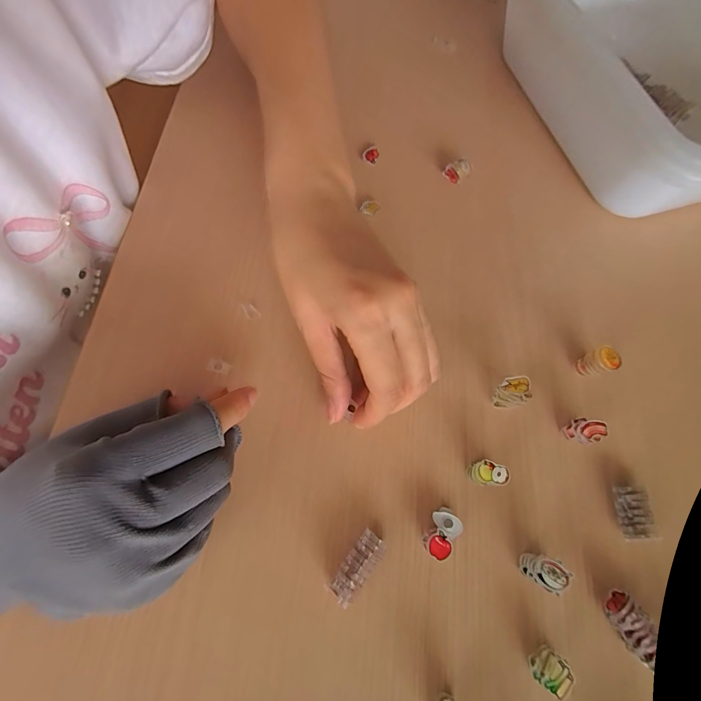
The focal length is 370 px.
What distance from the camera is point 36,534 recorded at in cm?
13.9

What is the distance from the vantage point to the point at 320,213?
186mm

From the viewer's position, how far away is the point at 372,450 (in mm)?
214

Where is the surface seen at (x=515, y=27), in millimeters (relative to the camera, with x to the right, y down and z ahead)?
(126, -246, 282)

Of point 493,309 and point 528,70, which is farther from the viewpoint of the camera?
point 528,70

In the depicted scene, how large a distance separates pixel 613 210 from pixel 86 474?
0.350 meters

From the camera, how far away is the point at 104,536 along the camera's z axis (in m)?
0.137

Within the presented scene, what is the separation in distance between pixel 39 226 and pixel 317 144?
159 mm

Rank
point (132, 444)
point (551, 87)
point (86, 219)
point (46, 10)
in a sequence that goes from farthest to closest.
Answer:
point (551, 87) → point (86, 219) → point (46, 10) → point (132, 444)

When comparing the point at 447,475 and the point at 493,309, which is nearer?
the point at 447,475

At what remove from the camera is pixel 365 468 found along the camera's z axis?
0.211m

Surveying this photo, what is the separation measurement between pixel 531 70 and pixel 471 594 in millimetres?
362

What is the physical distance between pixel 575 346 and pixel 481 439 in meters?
0.090

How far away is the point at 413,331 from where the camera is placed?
0.177 metres

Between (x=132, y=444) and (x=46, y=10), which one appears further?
(x=46, y=10)

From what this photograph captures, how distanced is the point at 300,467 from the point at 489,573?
114 mm

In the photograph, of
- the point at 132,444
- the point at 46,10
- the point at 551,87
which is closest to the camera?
the point at 132,444

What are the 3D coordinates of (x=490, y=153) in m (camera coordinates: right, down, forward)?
(0.110, -0.155, 0.291)

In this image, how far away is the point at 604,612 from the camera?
0.612 feet

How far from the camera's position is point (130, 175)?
10.08 inches

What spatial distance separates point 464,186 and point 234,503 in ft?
0.867

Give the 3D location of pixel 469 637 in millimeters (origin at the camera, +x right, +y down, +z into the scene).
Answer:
(59, 143, 184)

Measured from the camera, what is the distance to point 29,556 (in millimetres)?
142
